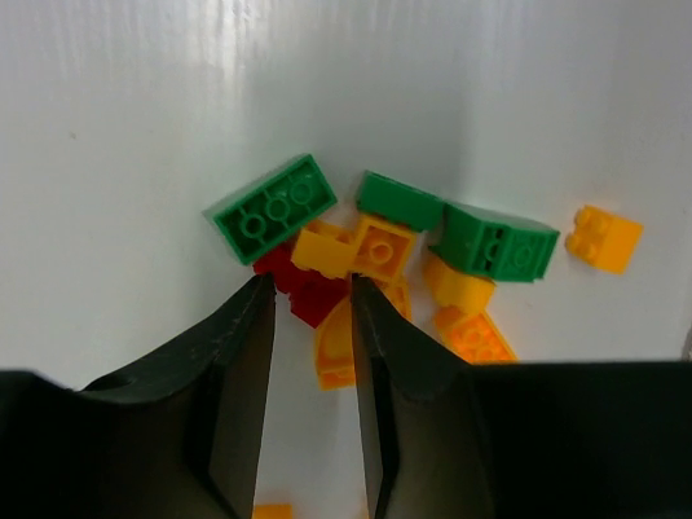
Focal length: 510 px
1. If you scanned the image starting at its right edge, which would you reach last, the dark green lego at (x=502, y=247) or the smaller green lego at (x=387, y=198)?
the smaller green lego
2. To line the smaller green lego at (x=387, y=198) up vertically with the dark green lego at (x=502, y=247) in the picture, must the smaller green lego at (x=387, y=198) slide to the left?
no
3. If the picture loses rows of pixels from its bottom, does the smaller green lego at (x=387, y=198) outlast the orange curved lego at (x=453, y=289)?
yes
